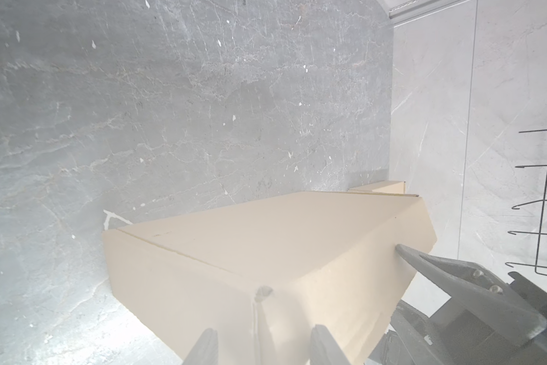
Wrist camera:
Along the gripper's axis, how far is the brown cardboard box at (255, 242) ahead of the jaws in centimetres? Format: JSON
{"estimate_cm": 5}
